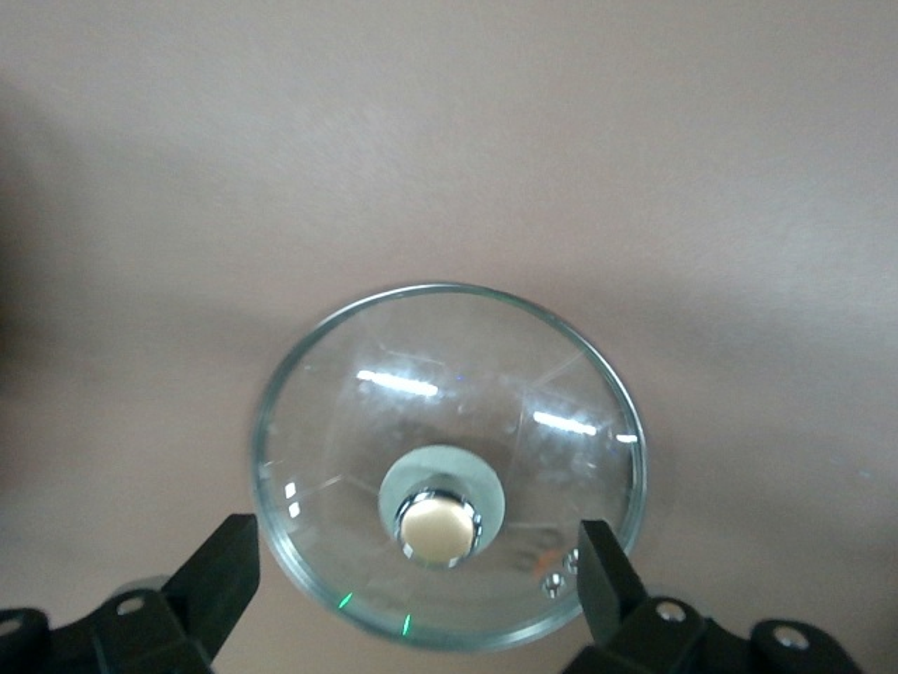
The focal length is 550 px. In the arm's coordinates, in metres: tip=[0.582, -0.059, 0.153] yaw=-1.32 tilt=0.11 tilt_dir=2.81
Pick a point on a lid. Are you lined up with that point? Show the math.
Lid: pixel (449, 379)
Going straight down, the gripper lands at: (453, 399)
Offset right in the picture ≈ -0.001 m
Offset up in the picture ≈ 0.012 m
Picture right, in the arm's axes = (cos(yaw), sin(yaw)) = (cos(-1.32), sin(-1.32)) = (0.248, -0.969)
Picture up, in the arm's axes = (-sin(yaw), cos(yaw)) = (0.969, 0.248)
Move = offset right · picture right + offset up · picture up = -0.001 · (0.248, -0.969) + 0.012 · (0.969, 0.248) = (0.011, 0.004) m
Goal = tip + move = (0.582, -0.059) + (0.011, 0.004) = (0.593, -0.055) m
Length of the move = √(0.011² + 0.004²) = 0.012 m
Lined up (within 0.02 m)? 0.012 < 0.02, so yes
